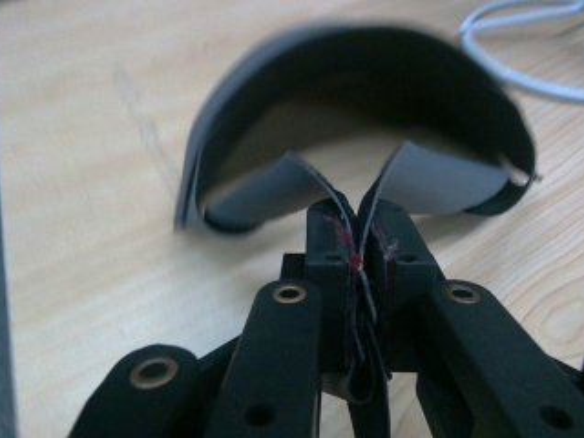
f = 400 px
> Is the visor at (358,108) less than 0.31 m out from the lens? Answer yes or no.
Yes.
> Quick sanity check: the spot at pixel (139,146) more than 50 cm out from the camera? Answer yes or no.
No.
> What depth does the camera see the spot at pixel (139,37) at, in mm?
316 mm.
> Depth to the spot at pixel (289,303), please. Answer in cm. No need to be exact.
7 cm.
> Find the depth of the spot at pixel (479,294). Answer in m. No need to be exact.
0.07 m.
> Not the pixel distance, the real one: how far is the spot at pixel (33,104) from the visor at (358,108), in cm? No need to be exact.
21 cm.
